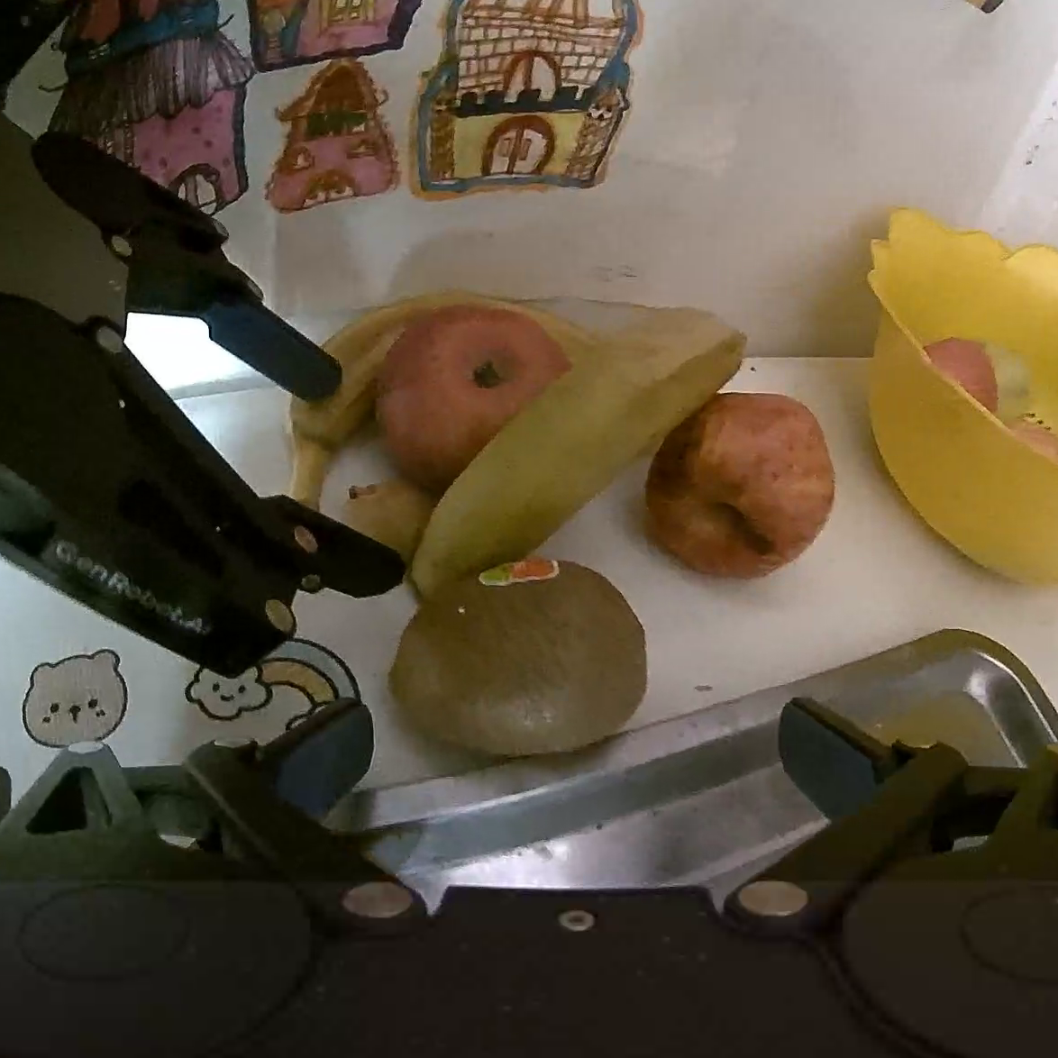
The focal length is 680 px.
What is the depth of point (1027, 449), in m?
0.19
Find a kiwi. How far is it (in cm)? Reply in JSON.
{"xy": [520, 658], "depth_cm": 15.8}
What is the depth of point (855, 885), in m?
0.06
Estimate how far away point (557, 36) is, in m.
0.19
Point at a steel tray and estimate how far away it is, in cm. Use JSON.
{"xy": [660, 802], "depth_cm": 18.1}
